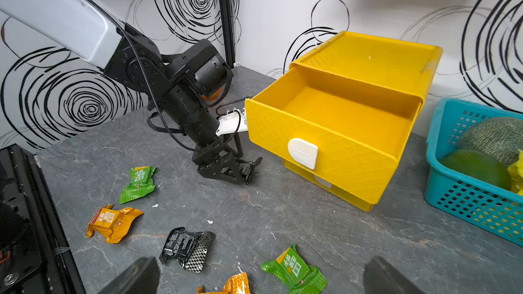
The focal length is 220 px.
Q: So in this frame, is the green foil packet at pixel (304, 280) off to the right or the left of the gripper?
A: right
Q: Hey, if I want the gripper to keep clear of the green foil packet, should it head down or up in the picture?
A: up
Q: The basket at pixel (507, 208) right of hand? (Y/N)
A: Y
